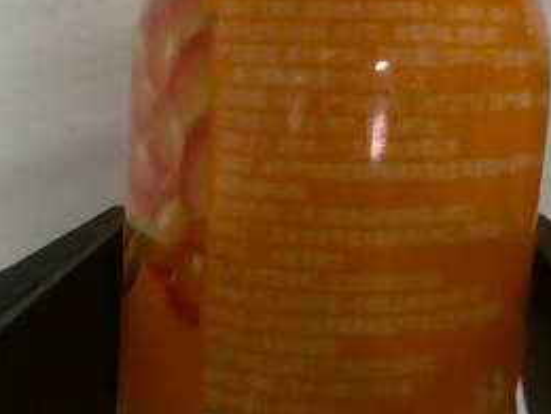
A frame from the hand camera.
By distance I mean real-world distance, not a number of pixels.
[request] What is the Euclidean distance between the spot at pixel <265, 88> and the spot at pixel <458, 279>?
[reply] 3.4 cm
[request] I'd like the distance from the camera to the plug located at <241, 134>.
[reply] plug not found
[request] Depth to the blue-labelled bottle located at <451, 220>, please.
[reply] no blue-labelled bottle in this image
